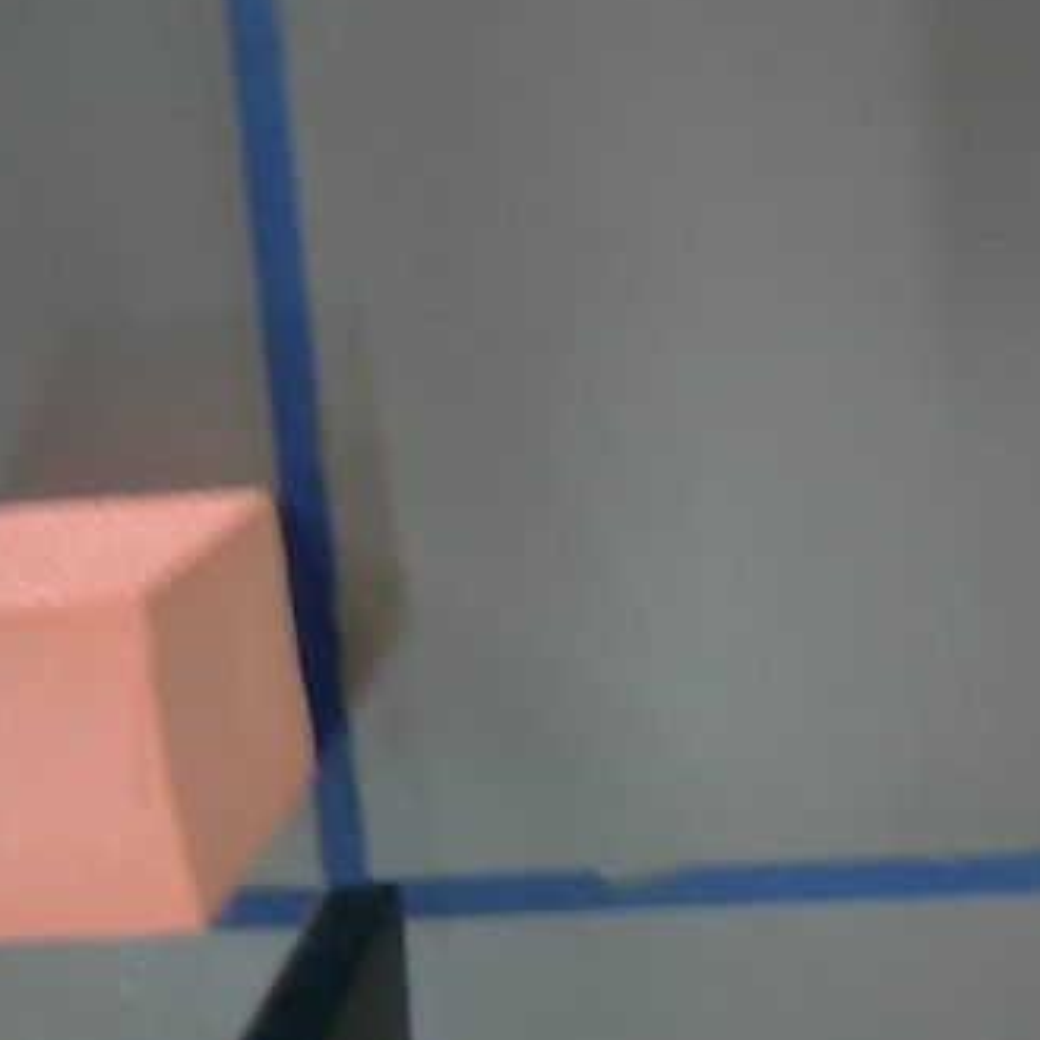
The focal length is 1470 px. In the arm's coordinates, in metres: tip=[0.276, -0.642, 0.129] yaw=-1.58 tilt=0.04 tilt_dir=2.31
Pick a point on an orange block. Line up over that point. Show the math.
Orange block: pixel (64, 693)
Where the gripper would land: (820, 585)
Gap right in the picture: about -0.124 m
Gap up in the picture: about 0.000 m
Picture right, in the arm's axes = (cos(yaw), sin(yaw)) = (cos(-1.58), sin(-1.58)) = (-0.009, -1.000)
Picture up, in the arm's axes = (-sin(yaw), cos(yaw)) = (1.000, -0.009)
Move = gap right * picture right + gap up * picture up = -0.124 * (-0.009, -1.000) + 0.000 * (1.000, -0.009) = (0.001, 0.124) m
Target = tip + move = (0.276, -0.642) + (0.001, 0.124) = (0.277, -0.518) m
Length of the move = sqrt(0.001^2 + 0.124^2) = 0.124 m
Already lined up (within 0.02 m)? 0.124 >= 0.02, so no
